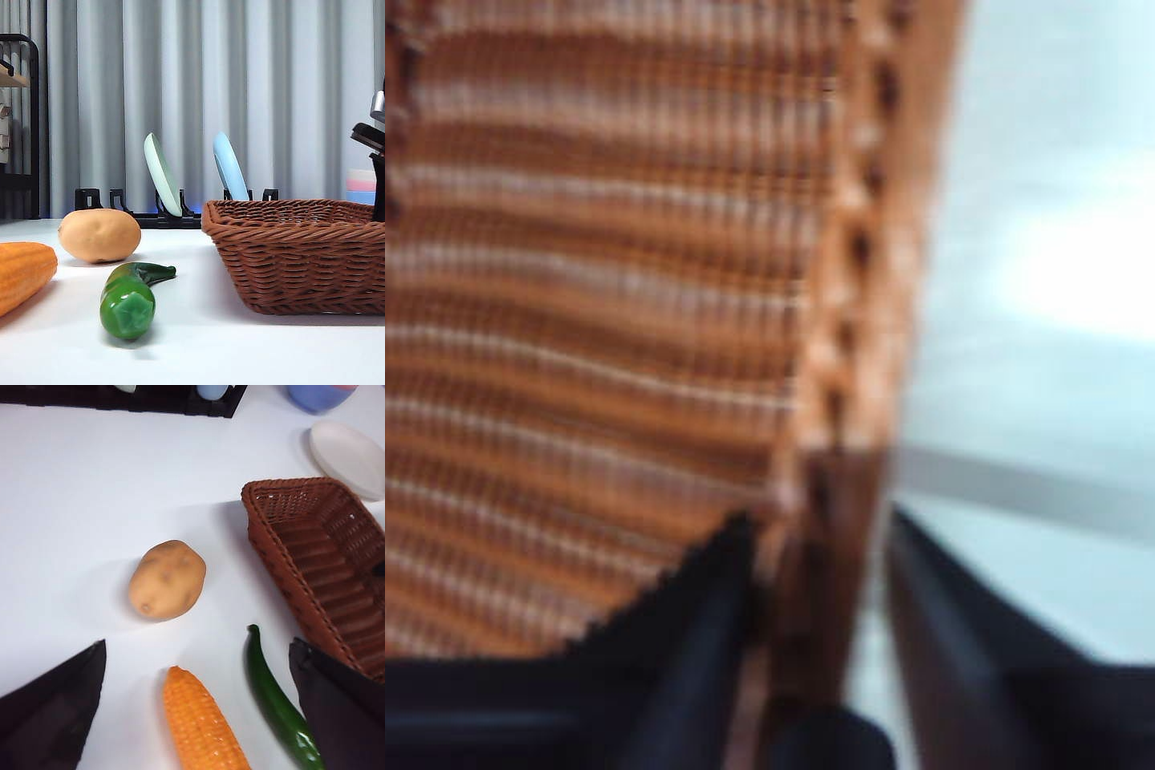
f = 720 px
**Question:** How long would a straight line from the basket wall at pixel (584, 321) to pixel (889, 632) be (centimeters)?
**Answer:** ~11.1 cm

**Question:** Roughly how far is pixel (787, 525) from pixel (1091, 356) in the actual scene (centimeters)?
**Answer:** ~8.1 cm

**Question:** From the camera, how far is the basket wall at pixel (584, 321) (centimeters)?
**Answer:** ~18.9 cm

